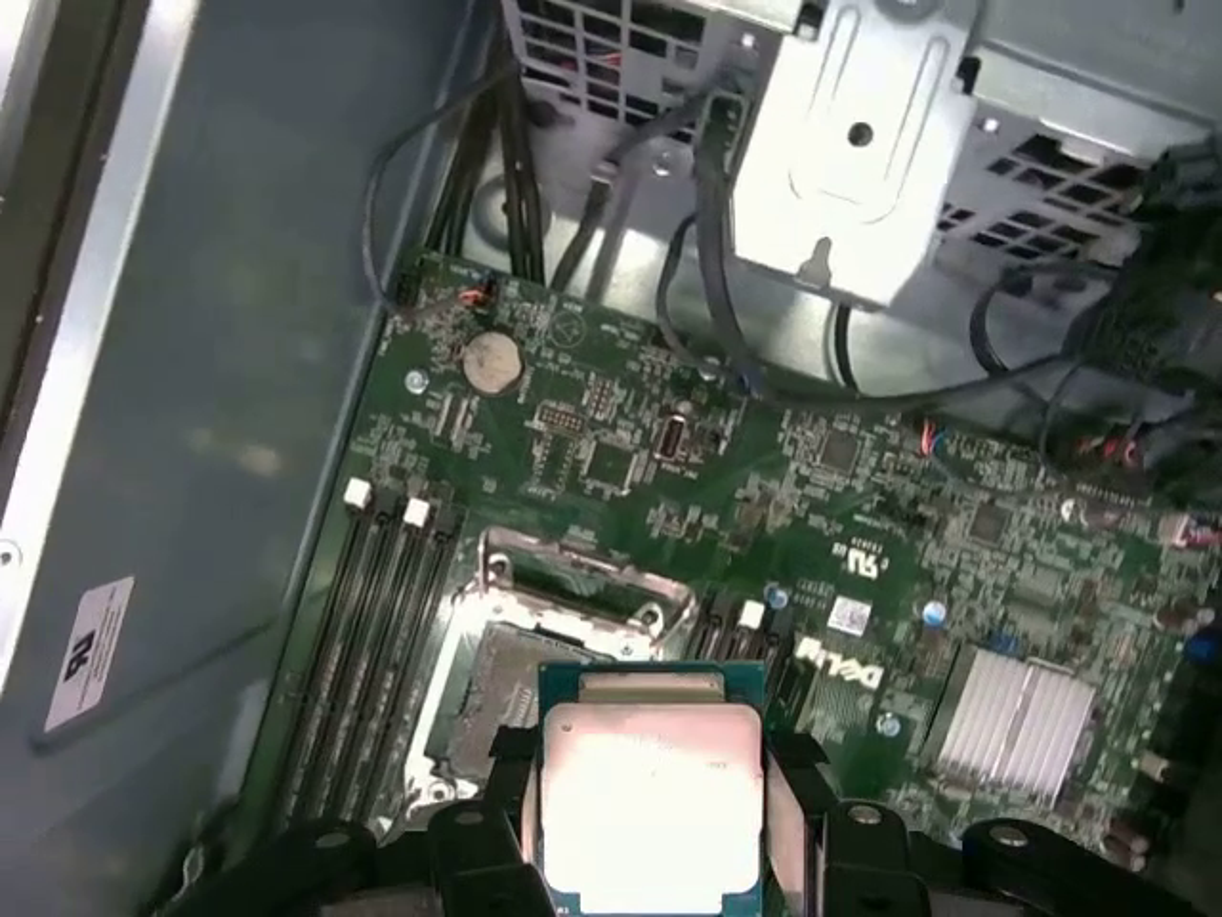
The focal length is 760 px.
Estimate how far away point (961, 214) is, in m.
0.24
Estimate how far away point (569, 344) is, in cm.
26.1
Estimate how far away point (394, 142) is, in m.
0.22
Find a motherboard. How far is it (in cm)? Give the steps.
Pixel: (558, 491)
Opposite edges: (320, 538), (1156, 789)
Size in the image = √((1156 − 320)² + (789 − 538)²) = 873 px
Actual size ≈ 31.1 cm
Distance from the camera = focal length × actual size ÷ size in the image = 760 × 31.1 ÷ 873 = 27.1 cm
